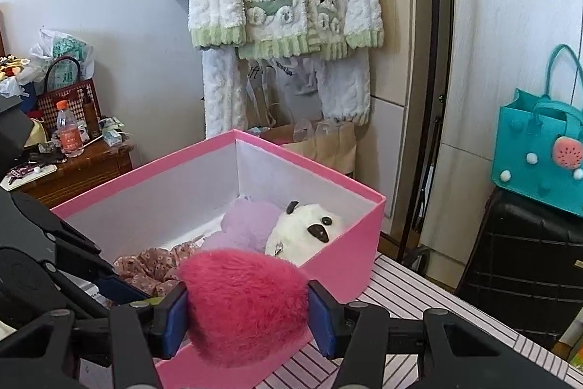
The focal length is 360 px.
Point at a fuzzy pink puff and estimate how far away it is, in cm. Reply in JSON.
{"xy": [247, 302], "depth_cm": 13.0}
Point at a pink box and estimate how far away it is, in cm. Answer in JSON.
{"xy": [177, 197], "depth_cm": 39.5}
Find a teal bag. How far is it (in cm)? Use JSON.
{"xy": [555, 153], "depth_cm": 52.9}
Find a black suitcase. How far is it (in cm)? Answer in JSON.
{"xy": [538, 261], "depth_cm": 61.1}
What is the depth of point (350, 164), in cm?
116.0
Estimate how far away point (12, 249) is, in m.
0.17
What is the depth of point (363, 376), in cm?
6.2
